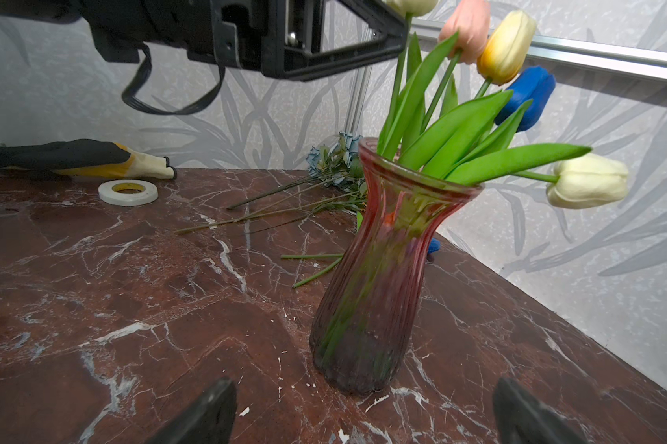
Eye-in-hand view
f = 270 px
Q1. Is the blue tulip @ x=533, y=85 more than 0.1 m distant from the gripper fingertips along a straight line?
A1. Yes

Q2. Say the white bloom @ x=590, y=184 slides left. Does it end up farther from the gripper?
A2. No

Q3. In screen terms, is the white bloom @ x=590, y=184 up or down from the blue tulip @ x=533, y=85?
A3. Down

